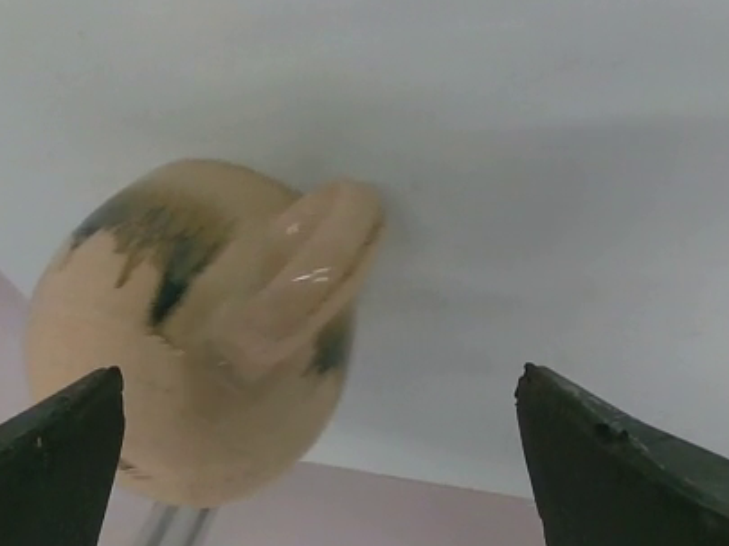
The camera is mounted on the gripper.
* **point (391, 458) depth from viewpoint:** 14 inches.
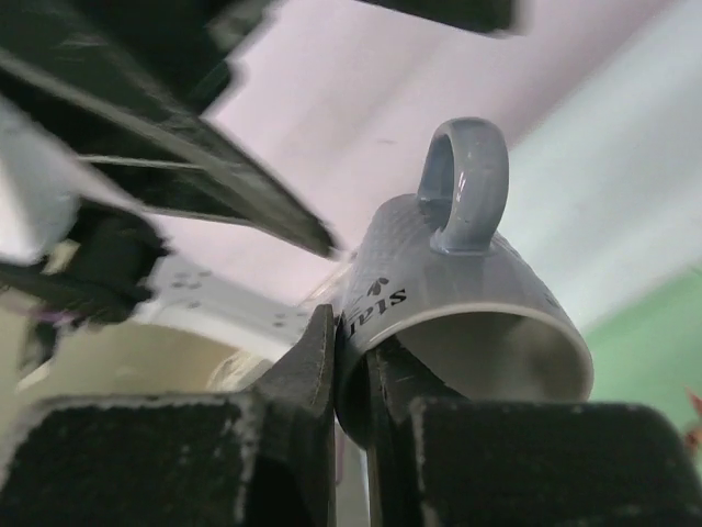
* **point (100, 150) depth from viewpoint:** 5 inches.
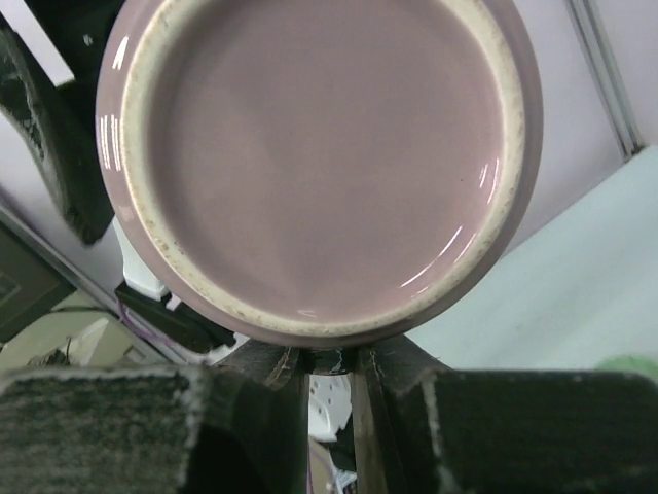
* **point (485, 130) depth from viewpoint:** 3 inches.
